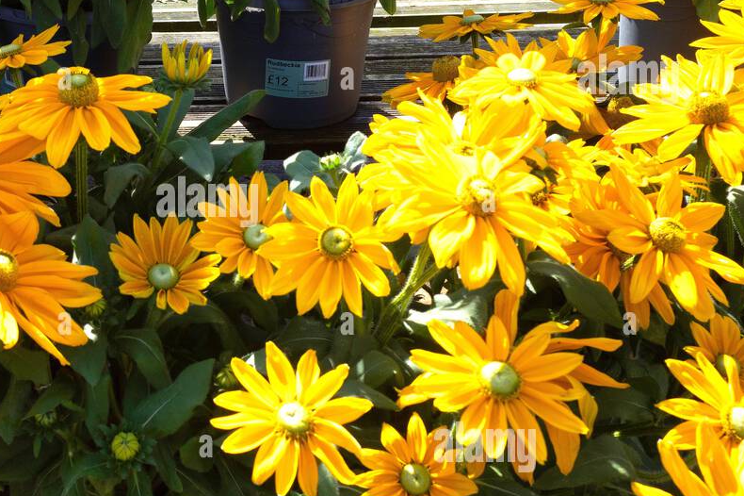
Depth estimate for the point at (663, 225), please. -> 80.8 cm
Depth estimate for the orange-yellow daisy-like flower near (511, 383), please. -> 77.6 cm
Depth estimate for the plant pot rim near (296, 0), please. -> 139.3 cm
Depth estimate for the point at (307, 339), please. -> 88.0 cm
